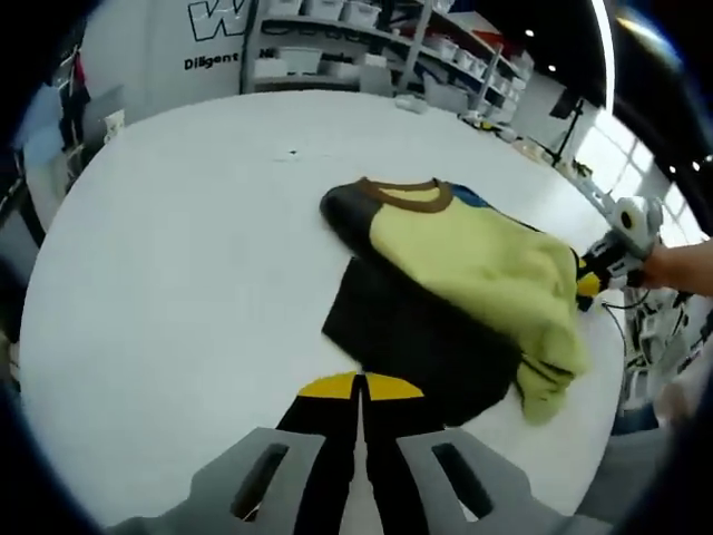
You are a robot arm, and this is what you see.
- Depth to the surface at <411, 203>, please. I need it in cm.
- Around 26.4cm.
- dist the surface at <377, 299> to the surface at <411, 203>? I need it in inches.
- I get 5.7in.
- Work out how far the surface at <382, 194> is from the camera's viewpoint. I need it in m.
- Maybe 0.261m.
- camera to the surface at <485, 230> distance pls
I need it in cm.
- Roughly 27.0cm.
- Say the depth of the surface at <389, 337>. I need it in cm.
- It's about 15.0cm away.
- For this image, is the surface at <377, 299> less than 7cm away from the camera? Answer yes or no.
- no
